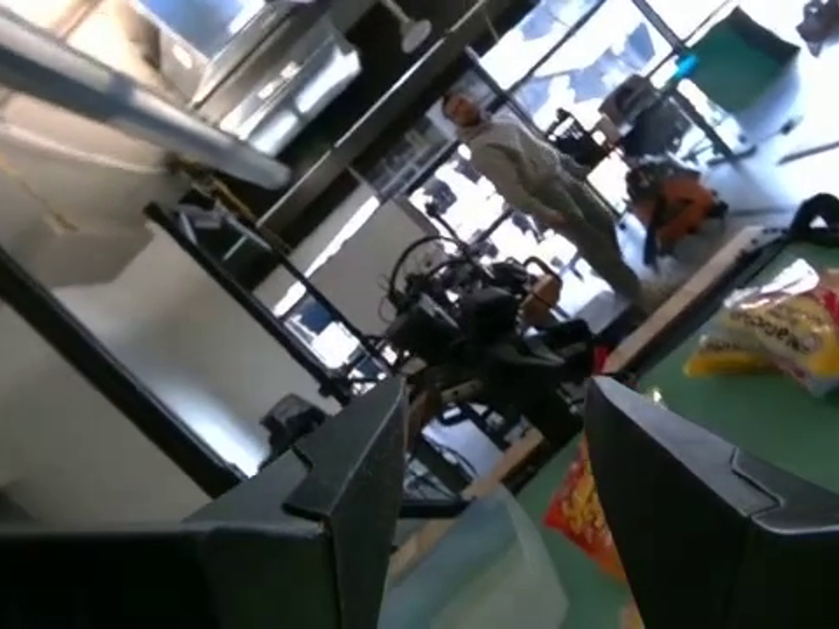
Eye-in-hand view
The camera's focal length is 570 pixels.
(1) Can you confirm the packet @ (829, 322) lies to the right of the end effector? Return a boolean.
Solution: true
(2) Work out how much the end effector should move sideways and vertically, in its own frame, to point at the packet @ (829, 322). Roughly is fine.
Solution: 28cm to the right and 10cm down
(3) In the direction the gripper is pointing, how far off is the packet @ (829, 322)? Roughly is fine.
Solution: around 32cm
